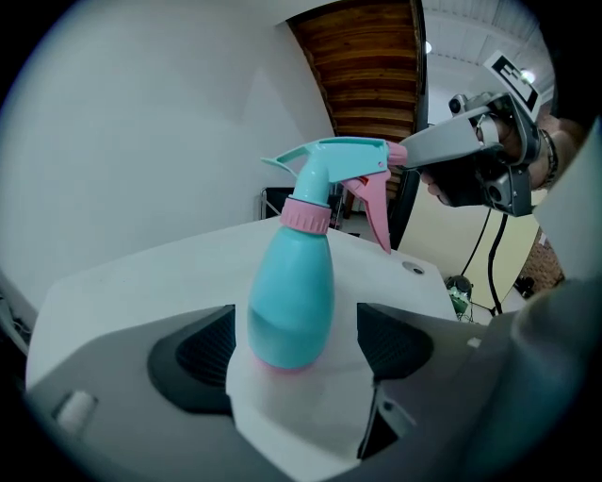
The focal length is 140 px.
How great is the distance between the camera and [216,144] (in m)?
0.785

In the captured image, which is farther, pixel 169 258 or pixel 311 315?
pixel 169 258

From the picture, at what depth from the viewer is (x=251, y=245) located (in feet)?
1.150

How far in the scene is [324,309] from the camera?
92 millimetres

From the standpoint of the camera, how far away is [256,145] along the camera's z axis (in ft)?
3.425

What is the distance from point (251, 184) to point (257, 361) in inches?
50.42

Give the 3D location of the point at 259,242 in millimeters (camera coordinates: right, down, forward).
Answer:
(-110, 5, 368)

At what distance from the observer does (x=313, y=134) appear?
5.151 ft

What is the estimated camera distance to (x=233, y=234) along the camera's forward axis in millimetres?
391

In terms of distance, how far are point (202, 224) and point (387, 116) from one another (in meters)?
2.397

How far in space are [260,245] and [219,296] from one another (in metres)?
0.182

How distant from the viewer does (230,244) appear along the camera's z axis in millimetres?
338

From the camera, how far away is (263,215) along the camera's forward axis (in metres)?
1.333

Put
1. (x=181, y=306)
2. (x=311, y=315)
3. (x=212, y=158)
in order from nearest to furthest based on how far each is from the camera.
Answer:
(x=311, y=315) → (x=181, y=306) → (x=212, y=158)

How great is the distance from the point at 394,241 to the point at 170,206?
7.940 ft

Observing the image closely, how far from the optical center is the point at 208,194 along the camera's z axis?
89.4 centimetres

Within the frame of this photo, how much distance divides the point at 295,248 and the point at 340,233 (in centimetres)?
44.7

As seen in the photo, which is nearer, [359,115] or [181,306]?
[181,306]

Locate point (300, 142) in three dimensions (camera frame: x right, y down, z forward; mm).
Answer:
(-9, -1138, 1449)

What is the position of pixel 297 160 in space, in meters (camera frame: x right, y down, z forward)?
(-0.043, -0.936, 1.522)

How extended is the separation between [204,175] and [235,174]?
0.807ft

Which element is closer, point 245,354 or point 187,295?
point 245,354

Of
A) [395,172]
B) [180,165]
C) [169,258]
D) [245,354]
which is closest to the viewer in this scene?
[245,354]
